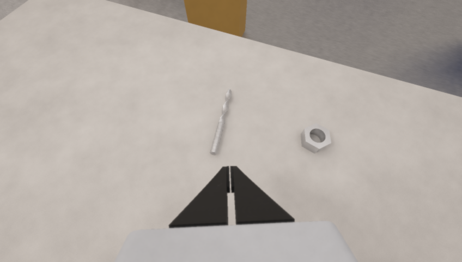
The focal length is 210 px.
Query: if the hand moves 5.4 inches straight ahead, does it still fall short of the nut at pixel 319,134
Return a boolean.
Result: false
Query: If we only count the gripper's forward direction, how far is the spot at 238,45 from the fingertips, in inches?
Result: That'd be 9.7 inches.
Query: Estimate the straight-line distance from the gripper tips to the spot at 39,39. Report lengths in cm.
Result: 44.3 centimetres.
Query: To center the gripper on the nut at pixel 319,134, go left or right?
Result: Should be right.
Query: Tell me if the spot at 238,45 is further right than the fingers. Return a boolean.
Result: true
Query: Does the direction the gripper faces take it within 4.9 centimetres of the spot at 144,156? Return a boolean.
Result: false
